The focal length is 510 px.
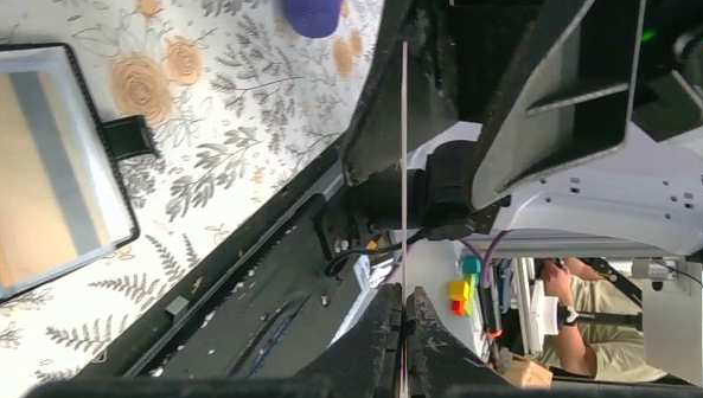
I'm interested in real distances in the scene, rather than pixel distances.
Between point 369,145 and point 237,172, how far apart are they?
21.3cm

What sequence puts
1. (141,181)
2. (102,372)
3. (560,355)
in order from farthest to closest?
(560,355) → (141,181) → (102,372)

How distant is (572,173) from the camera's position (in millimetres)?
453

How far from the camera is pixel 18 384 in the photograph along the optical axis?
9.43 inches

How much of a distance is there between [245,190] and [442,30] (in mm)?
224

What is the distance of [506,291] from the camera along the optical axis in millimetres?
1053

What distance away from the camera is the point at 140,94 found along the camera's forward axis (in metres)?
0.312

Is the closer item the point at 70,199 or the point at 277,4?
the point at 70,199

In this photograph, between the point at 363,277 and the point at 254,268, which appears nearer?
the point at 254,268

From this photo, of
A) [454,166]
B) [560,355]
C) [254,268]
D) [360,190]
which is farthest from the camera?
[560,355]

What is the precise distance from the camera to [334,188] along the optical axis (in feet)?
1.648

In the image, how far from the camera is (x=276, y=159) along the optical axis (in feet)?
1.391

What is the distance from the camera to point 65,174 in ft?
0.839

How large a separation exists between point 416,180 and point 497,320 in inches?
24.55

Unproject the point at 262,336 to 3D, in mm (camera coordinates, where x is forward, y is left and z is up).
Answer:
(390, 66, -105)

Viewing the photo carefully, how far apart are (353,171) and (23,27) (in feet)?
0.595

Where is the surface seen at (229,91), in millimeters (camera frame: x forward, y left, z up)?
(378, 85, 75)

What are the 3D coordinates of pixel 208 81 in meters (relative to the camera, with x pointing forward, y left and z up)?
(0.362, 0.095, 0.079)

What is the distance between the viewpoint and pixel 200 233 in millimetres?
345

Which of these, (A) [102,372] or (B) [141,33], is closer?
(A) [102,372]

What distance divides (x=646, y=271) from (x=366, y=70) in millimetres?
807

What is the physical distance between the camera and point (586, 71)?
176 millimetres

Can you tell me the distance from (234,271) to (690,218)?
386 millimetres
